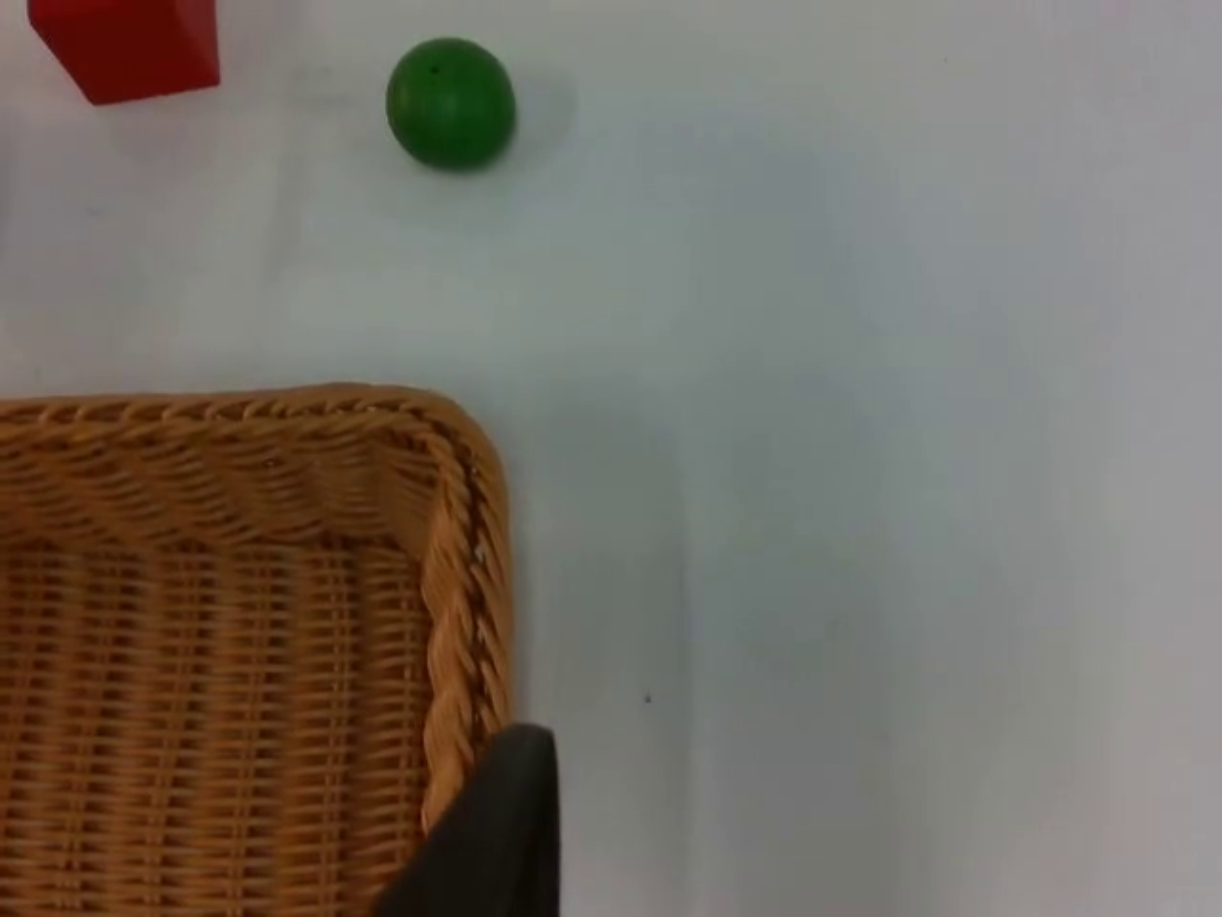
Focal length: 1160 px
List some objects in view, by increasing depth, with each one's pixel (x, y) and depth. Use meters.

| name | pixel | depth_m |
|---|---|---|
| brown wicker basket | [252, 646] | 0.364 |
| green ball | [451, 104] | 0.399 |
| red block | [115, 50] | 0.417 |

